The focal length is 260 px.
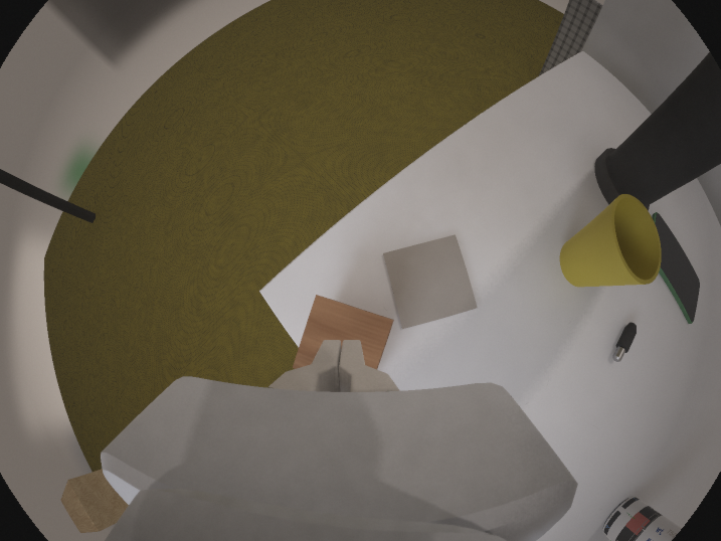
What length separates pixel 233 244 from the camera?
1301mm

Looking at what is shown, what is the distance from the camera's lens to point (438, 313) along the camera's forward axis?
0.191m

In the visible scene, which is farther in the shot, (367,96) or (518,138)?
(367,96)

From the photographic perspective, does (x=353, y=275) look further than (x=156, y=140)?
No

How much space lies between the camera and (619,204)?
0.115m

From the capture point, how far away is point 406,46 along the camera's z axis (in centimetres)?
145.3

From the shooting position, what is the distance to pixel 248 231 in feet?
4.267

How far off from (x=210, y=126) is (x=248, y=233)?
1133 mm

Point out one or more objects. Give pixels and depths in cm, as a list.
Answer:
- block (343, 327): 15.3 cm
- plug (624, 341): 14.6 cm
- tile (429, 282): 19.6 cm
- cup (602, 250): 11.9 cm

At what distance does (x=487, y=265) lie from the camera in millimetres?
195

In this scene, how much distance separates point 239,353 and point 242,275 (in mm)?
412

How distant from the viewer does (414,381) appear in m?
0.187

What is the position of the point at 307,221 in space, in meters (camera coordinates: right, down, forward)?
(-0.268, -0.245, 1.256)

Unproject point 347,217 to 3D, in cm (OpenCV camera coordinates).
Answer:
(-1.1, -4.6, 22.1)

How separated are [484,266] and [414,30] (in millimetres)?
2474

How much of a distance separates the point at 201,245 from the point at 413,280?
1525 mm

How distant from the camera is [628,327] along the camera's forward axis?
0.149m

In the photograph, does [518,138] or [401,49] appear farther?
[401,49]
